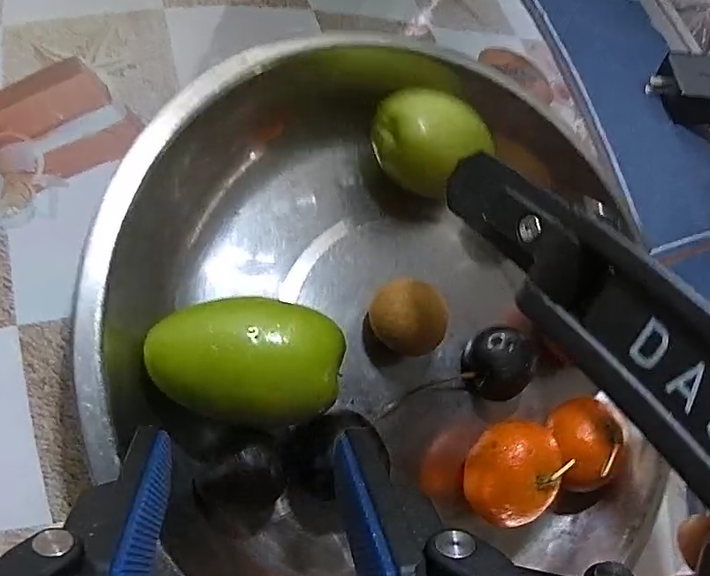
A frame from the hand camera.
measured depth of the steel bowl seen at (97, 348): 12.1 cm
camera-nearest of the green mango seen at (245, 359) and the point at (568, 543): the green mango seen at (245, 359)
range the dark plum seen at (240, 476) to the green mango seen at (245, 359): 3.4 cm
depth offset the point at (635, 59) relative to the point at (382, 181): 14.6 cm
the dark plum seen at (240, 476) camera range: 14.1 cm
foreground pick, the point at (121, 362) vs the point at (484, 62): the point at (121, 362)
the point at (592, 544) camera distance: 18.7 cm
